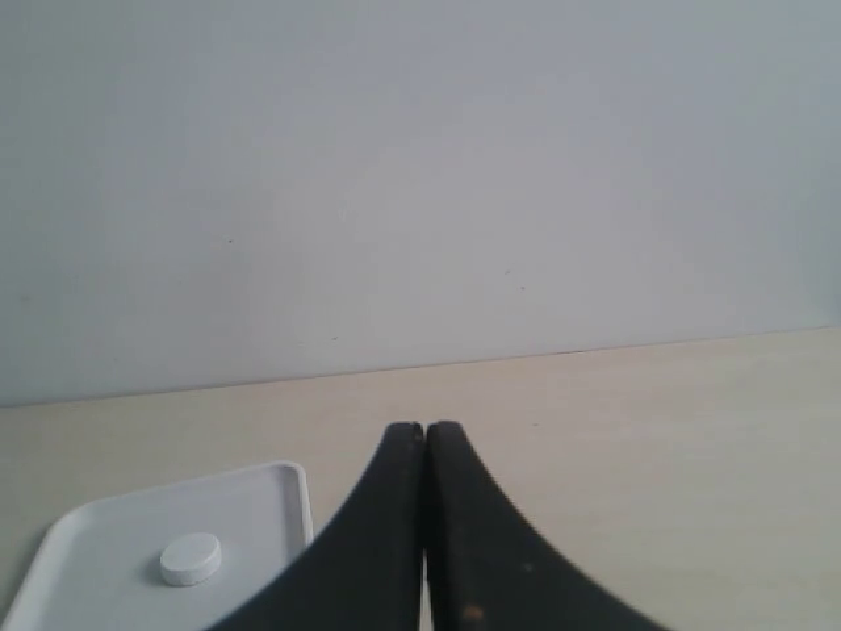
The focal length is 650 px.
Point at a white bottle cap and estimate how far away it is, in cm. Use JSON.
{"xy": [191, 559], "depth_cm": 44.6}
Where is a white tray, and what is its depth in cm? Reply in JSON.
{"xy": [95, 579], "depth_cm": 45.4}
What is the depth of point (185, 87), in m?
0.615
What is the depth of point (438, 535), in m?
0.089
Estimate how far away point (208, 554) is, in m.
0.448
